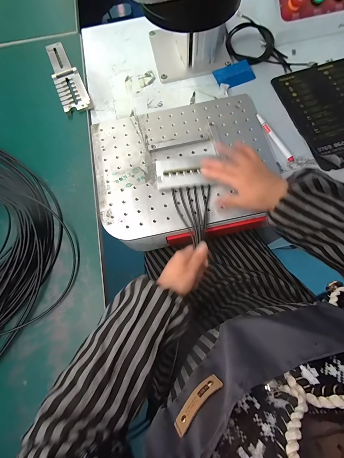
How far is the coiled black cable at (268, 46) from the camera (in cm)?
46.5
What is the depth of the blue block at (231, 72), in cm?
45.6
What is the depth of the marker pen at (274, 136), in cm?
40.7
